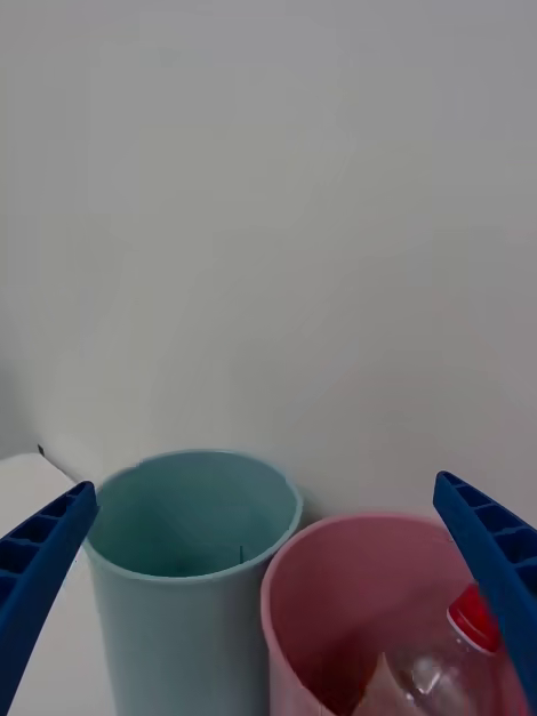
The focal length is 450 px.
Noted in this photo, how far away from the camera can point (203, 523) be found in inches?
16.46

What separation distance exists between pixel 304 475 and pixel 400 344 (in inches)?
6.11

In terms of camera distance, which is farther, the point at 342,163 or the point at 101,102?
the point at 101,102

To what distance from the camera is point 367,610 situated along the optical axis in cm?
32.8

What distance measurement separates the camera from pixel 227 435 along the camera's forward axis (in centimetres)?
45.8

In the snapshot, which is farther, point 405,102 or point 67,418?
point 67,418

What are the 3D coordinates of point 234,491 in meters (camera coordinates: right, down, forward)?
(-0.031, 0.122, 0.408)

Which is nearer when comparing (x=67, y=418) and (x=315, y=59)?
(x=315, y=59)

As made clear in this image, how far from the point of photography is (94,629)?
0.480m

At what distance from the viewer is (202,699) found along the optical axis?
0.988ft

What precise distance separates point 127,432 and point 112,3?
0.479m

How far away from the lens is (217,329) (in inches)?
17.05

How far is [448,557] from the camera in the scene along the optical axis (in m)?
0.303

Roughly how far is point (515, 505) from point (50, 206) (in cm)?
63.7

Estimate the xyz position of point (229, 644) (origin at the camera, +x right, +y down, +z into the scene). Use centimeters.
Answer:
(-2.6, 18.8, 28.9)

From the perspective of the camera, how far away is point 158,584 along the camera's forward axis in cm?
26.6

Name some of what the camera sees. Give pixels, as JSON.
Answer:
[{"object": "small clear plastic PET bottle", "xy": [451, 668]}]

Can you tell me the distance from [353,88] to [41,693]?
0.576m
